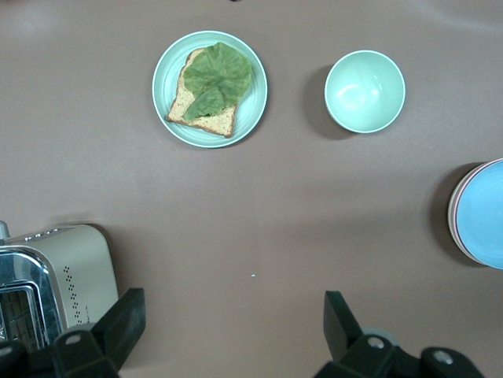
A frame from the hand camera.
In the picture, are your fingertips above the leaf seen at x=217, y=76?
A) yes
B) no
B) no
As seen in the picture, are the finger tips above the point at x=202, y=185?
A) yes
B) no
B) no
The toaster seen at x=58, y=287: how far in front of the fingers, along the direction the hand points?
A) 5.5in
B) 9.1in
B) 9.1in
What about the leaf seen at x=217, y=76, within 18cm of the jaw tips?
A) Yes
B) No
B) No
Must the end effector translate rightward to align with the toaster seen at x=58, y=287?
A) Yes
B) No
B) No
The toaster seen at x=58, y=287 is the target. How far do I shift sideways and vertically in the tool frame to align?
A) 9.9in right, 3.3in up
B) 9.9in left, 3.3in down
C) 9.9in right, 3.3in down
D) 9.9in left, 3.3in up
B) 9.9in left, 3.3in down
